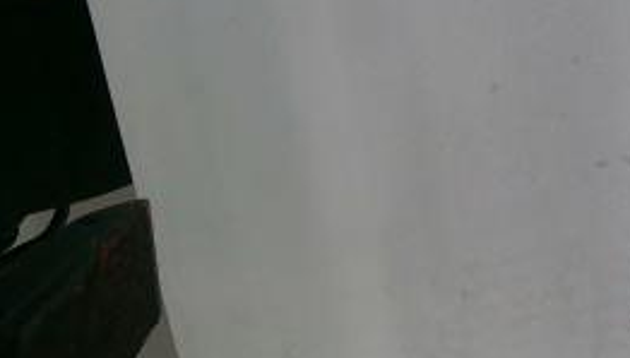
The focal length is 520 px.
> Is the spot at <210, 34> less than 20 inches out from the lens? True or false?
true
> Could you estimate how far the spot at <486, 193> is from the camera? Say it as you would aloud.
ten inches
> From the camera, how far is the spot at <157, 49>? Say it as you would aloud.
eleven inches
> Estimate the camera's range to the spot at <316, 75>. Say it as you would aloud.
eleven inches
